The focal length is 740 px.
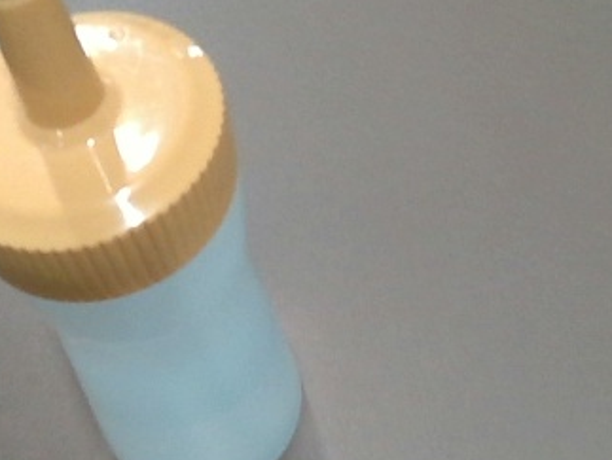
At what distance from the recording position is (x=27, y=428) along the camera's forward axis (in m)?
0.250

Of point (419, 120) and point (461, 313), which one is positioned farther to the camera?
point (419, 120)

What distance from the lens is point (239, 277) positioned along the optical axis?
180mm

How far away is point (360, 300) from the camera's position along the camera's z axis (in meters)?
0.273

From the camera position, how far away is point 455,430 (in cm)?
24.8

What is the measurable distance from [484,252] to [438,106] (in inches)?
2.82

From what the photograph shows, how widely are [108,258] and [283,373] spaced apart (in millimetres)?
124

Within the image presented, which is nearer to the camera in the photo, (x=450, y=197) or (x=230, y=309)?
(x=230, y=309)

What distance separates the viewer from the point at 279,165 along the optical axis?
0.306m

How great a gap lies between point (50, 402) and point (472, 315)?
0.155m

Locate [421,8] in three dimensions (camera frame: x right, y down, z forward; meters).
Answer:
(0.053, -0.103, 0.349)

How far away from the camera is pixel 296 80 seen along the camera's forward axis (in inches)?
12.97

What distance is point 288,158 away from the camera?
30.7 cm

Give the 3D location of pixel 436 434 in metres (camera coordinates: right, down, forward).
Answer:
(0.043, 0.068, 0.247)

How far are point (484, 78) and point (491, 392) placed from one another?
0.141 meters

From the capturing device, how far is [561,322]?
0.876 ft

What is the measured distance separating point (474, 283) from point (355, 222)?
0.050m

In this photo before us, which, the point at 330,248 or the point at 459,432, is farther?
the point at 330,248

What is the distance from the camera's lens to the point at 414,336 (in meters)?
0.266

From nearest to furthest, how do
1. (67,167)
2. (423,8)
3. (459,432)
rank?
(67,167) → (459,432) → (423,8)

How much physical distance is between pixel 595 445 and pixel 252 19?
23.2cm

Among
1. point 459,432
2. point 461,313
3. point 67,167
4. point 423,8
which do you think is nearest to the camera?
point 67,167

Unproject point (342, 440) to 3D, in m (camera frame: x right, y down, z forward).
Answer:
(0.012, 0.070, 0.247)
